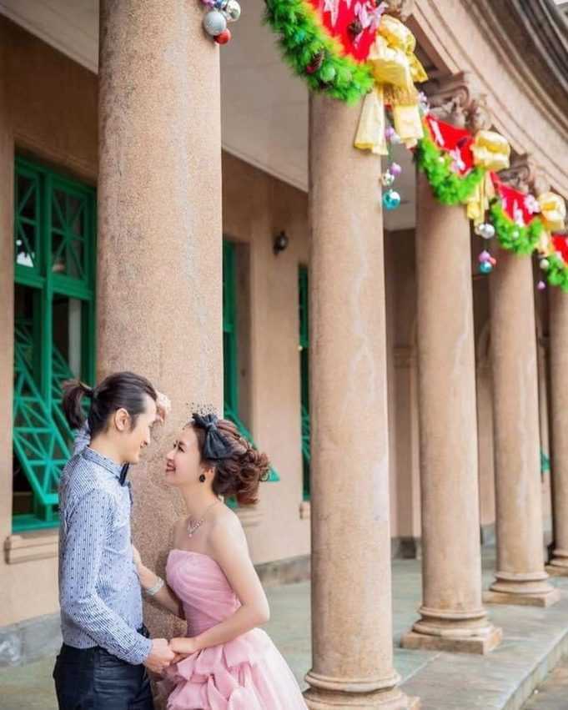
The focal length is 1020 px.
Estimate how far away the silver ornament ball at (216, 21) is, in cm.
413.3
